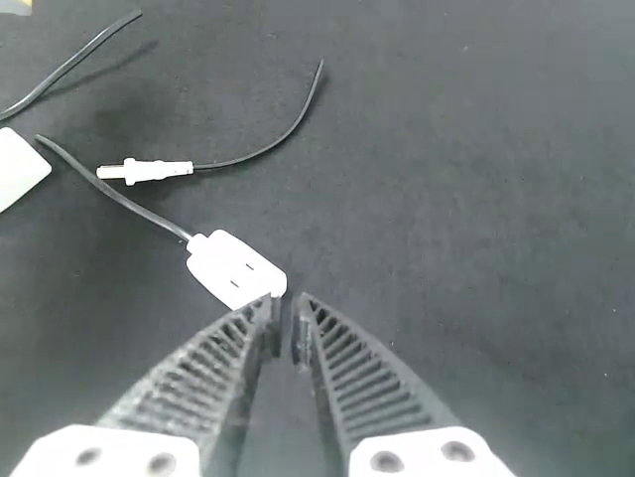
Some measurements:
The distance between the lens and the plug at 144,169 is 25.7 centimeters.
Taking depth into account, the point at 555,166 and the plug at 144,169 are 24.8 centimeters apart.
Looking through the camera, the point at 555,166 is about 28.2 centimeters away.
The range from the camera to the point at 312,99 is 29.6 centimeters.
